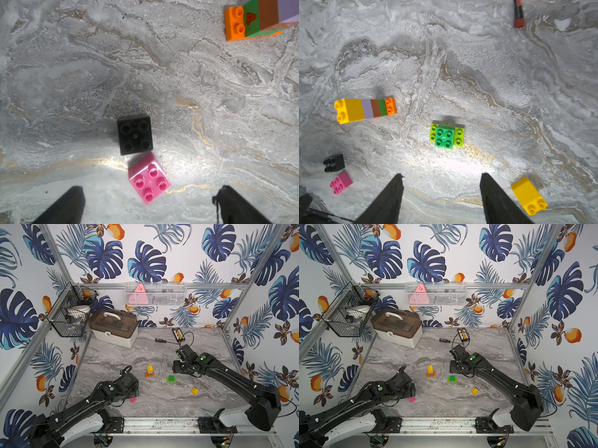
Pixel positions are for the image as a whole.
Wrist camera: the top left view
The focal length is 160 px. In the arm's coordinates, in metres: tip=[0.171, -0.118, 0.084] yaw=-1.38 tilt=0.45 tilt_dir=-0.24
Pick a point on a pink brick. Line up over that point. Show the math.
Pink brick: at (149, 179)
Going straight down, the gripper lands at: (139, 156)
Error right in the image ~ 0.010 m
Error up in the image ~ -0.022 m
Image right, in the arm's axes = (cos(yaw), sin(yaw)) = (cos(-1.38), sin(-1.38)) = (0.190, -0.982)
Image up, in the arm's axes = (-sin(yaw), cos(yaw)) = (0.982, 0.190)
Move = error right * image right + error up * image up = 0.010 * (0.190, -0.982) + (-0.022) * (0.982, 0.190) = (-0.020, -0.014) m
New position = tip + move = (0.171, -0.118) + (-0.020, -0.014) = (0.151, -0.132) m
Distance to move = sqrt((-0.020)**2 + (-0.014)**2) = 0.024 m
Lined up already (within 0.02 m)? 0.024 >= 0.02, so no
